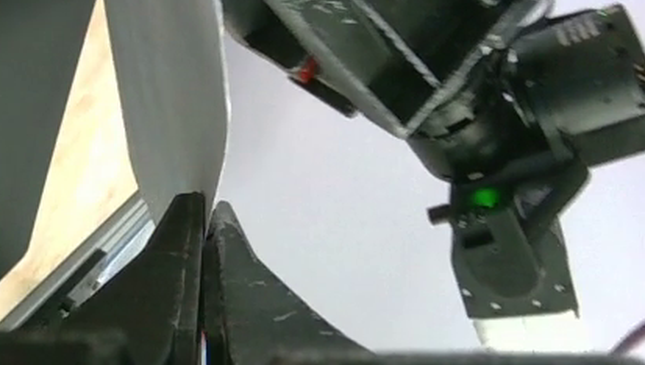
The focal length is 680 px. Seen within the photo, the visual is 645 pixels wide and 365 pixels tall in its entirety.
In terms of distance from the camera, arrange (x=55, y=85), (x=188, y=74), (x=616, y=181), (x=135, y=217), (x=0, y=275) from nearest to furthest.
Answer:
(x=188, y=74) → (x=55, y=85) → (x=0, y=275) → (x=135, y=217) → (x=616, y=181)

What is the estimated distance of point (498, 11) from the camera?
274mm

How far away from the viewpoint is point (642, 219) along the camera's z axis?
0.761 m

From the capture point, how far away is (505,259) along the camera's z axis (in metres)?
0.381

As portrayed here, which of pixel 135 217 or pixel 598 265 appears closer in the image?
pixel 135 217

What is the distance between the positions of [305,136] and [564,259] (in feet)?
1.420

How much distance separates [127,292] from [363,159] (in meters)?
0.703

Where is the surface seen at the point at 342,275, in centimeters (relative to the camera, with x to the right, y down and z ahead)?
(2.0, 11.0, 84.2)

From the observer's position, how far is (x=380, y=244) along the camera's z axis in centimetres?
81.9

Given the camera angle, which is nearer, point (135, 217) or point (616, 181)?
point (135, 217)

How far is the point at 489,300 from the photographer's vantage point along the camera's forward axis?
401 millimetres

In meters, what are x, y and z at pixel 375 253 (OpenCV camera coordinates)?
(0.057, 0.082, 0.824)

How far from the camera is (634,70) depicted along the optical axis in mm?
338

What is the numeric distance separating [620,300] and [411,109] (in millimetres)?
614

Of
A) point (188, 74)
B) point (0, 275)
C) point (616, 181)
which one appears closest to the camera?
point (188, 74)

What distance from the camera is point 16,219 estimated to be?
0.362 meters

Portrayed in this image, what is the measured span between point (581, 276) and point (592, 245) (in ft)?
0.126

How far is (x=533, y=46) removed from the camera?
0.348 meters

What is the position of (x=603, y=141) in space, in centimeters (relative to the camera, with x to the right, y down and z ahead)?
(13.6, -2.2, 36.2)

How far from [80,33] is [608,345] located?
27.67 inches

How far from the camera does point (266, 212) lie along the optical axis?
0.828 meters

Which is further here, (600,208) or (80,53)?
(600,208)

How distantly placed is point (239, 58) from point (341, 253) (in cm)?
26.2
